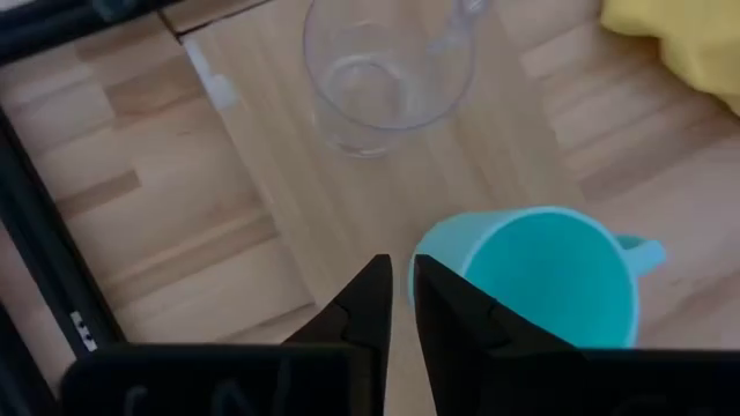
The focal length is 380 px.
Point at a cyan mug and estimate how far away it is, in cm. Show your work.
Pixel: (576, 294)
Edge pixels: (434, 225), (638, 301)
Span in the image = sqrt((638 - 434)^2 + (301 - 225)^2) = 218 px
Actual span: about 10.8 cm
Distance = focal length * actual span / span in the image = 380 * 10.8 / 218 = 18.8 cm
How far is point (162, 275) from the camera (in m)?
0.258
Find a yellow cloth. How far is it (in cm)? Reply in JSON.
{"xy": [695, 24], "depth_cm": 28.0}
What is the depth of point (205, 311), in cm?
26.2
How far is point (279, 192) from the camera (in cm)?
22.7
